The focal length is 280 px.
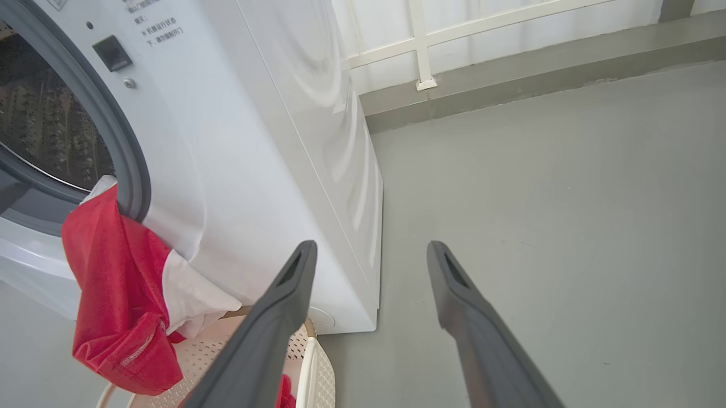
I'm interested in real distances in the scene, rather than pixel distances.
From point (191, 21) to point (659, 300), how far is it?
66.3 cm

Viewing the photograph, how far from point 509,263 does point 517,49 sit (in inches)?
40.81

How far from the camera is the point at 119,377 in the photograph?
1.036ft

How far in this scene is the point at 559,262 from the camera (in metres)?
0.499

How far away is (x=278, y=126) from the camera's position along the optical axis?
0.254 m

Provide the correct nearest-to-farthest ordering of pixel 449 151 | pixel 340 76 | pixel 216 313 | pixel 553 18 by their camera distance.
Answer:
pixel 216 313 < pixel 340 76 < pixel 449 151 < pixel 553 18

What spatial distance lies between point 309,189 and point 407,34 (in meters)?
1.047

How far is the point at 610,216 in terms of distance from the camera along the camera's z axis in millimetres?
533

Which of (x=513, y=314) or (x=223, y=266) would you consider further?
(x=513, y=314)

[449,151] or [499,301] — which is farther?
[449,151]

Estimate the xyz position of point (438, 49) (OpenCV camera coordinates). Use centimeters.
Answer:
(31.3, -72.0, 111.3)

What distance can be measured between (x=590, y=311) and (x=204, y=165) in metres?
0.567

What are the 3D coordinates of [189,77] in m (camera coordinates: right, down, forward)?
(-0.127, -0.112, 0.205)

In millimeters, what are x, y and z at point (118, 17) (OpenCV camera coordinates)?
(-164, -142, 180)

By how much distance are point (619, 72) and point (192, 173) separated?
125.3 cm

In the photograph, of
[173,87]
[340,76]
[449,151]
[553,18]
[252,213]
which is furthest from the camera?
[553,18]

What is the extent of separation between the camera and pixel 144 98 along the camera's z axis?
23.8 centimetres

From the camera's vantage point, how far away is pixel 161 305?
13.90 inches

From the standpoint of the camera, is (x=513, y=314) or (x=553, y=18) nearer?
(x=513, y=314)

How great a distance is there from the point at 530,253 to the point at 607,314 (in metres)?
0.152

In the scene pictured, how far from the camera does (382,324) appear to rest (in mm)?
513

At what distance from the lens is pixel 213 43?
0.190 m

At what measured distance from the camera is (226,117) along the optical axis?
0.739 feet
